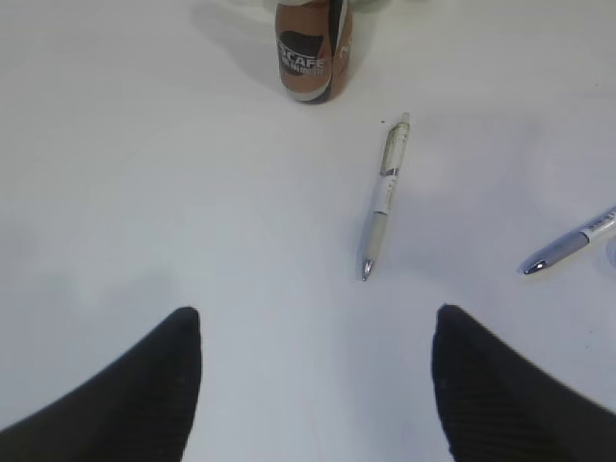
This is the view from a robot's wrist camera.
* **hand-cam up/down offset from the gripper's centerline to the bottle:** up 3.0 inches
* **the pen at pixel <398, 134> L/R of the gripper:** right
* **the pen at pixel <398, 134> depth:** 15.2 inches
* **tool tip to the bottle along axis:** 9.6 inches
